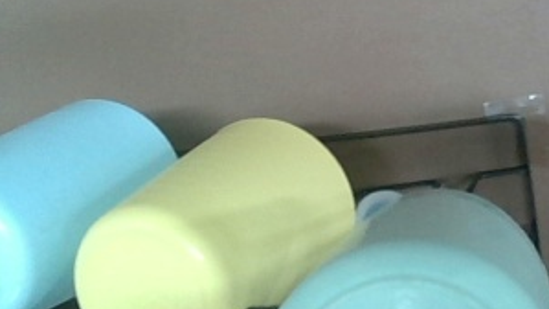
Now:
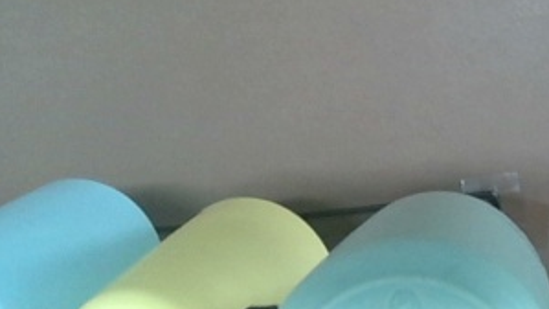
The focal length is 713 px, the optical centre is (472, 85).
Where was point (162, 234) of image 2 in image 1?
[179, 152]
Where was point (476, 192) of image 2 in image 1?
[499, 118]
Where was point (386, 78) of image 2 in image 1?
out of view
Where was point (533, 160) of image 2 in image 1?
out of view
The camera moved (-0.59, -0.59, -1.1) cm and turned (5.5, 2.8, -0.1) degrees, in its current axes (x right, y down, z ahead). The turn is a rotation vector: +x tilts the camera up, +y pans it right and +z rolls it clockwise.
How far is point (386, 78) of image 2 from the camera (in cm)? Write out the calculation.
In image 1: out of view, so can't triangulate
Estimated depth: about 38.1 cm
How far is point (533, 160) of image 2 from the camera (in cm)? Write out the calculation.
In image 1: out of view, so can't triangulate
Estimated depth: about 37.8 cm
